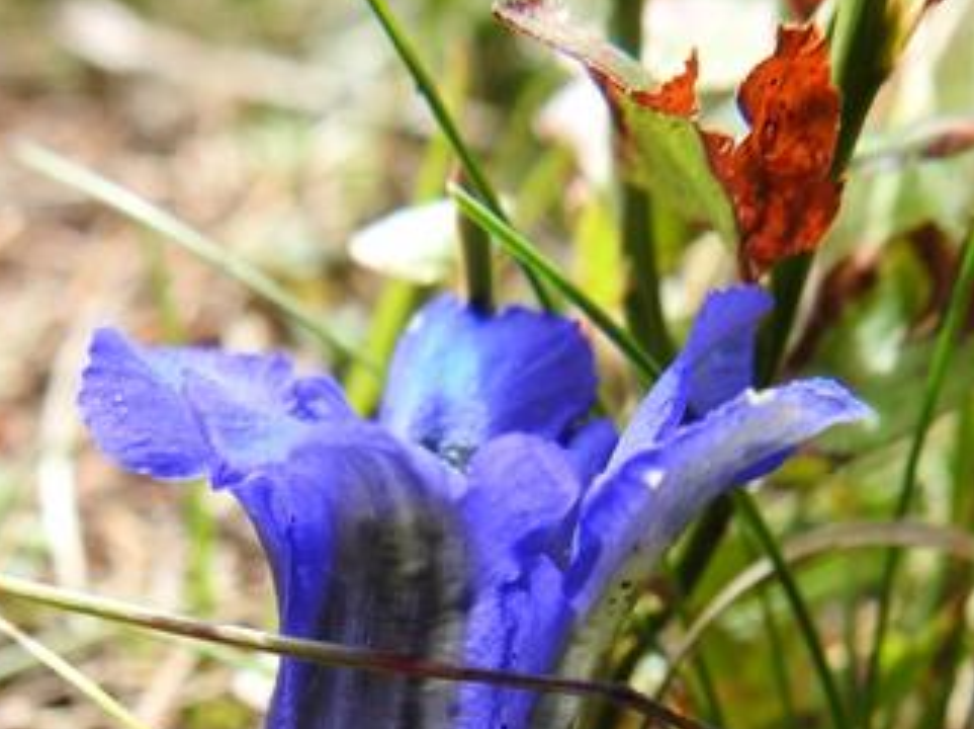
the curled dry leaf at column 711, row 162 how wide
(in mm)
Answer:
10mm
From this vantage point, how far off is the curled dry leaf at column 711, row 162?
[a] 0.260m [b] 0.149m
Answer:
b
